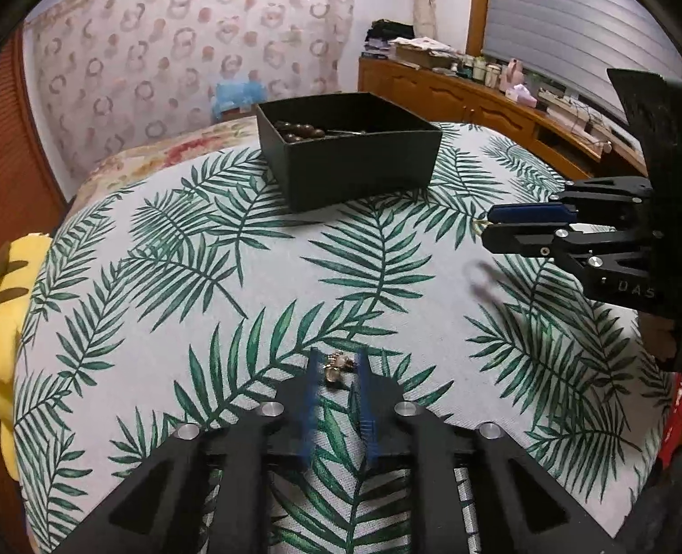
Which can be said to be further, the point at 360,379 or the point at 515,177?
the point at 515,177

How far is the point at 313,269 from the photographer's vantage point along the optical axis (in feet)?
0.544

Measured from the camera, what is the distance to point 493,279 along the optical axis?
0.167m

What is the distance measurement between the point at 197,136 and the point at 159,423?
1.283 meters

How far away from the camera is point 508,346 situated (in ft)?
0.446

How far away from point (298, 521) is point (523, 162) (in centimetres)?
44.9

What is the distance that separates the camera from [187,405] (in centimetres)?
10.9

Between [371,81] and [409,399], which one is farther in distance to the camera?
[371,81]

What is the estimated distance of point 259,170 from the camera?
0.792 feet

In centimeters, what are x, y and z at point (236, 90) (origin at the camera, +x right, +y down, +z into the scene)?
(-71.6, -129.7, 149.8)

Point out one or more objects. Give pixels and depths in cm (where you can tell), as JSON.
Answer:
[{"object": "yellow plush", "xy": [4, 291]}, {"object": "wooden sideboard", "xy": [452, 94], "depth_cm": 121.4}, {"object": "black open box", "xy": [362, 170], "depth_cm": 19.1}, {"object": "leaf-print cloth", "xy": [204, 274], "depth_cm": 16.0}, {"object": "pale bead", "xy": [334, 371], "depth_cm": 12.4}]

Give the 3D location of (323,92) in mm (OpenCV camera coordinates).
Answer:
(-130, -1433, 1794)

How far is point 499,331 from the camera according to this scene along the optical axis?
14.2 centimetres

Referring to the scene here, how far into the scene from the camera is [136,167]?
842 mm

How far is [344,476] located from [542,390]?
0.118 meters

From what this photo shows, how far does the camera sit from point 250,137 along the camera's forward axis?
977mm

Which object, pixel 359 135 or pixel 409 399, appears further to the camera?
pixel 359 135

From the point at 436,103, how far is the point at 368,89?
2.400 feet
